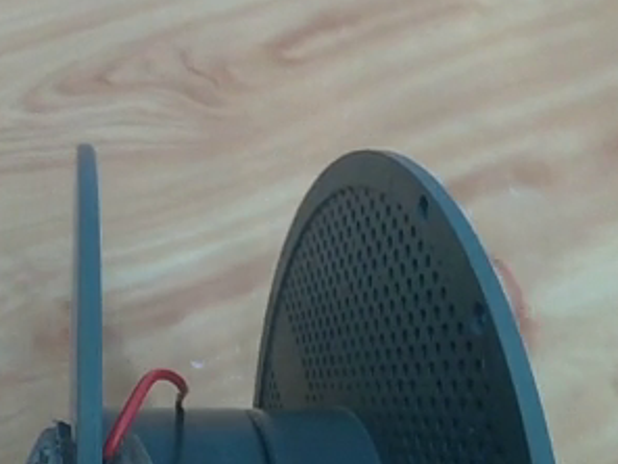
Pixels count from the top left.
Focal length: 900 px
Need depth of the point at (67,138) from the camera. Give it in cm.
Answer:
39.5 centimeters
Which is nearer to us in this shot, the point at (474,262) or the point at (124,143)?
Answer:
The point at (474,262)
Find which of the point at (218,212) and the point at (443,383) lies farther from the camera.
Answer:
The point at (218,212)
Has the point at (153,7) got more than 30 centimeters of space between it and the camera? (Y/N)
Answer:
Y
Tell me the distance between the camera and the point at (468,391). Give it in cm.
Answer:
15.1 centimeters
